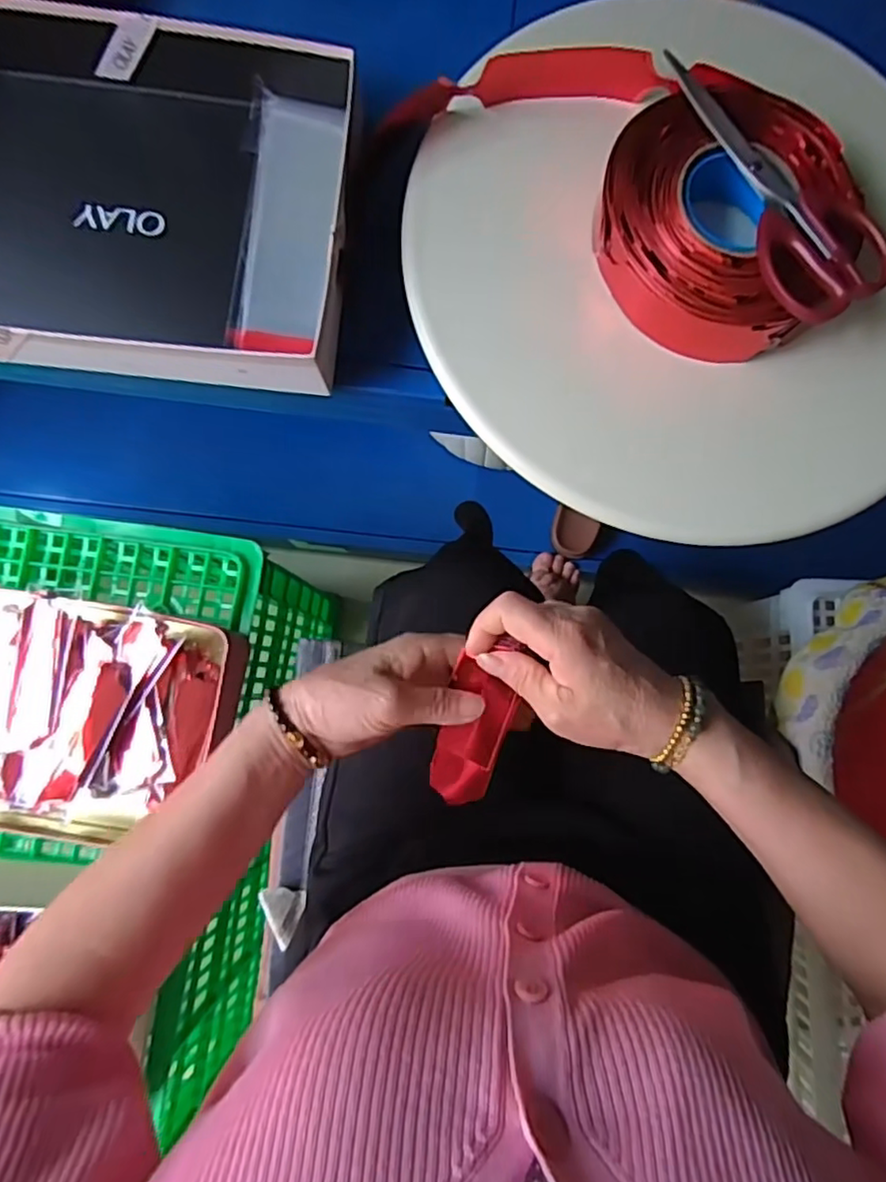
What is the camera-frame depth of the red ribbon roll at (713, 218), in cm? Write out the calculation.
Edge pixels: (663, 97), (784, 340)
Physical span parallel to the image plane ≈ 18.1 cm
Apparent span = √((784 - 663)² + (340 - 97)²) = 271 px
Focal length ≈ 630 px
Depth = focal length · physical span / apparent span = 630 · 18.1 / 271 = 42.1 cm
